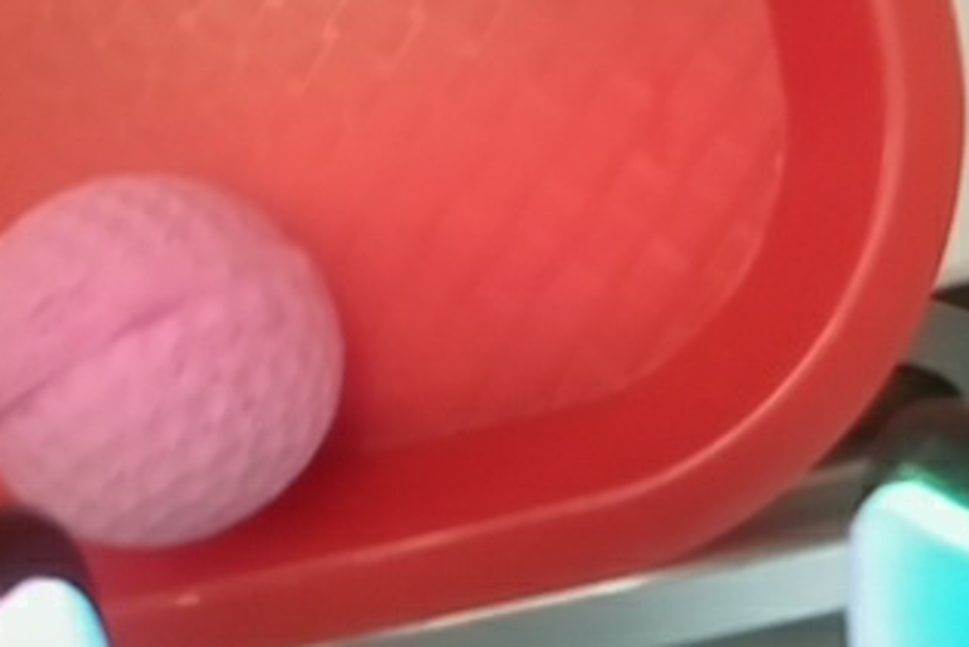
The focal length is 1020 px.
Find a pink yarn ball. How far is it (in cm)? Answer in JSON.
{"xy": [145, 341], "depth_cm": 9.8}
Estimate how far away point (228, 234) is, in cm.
10.5
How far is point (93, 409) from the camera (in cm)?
9.6
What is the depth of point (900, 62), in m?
0.130
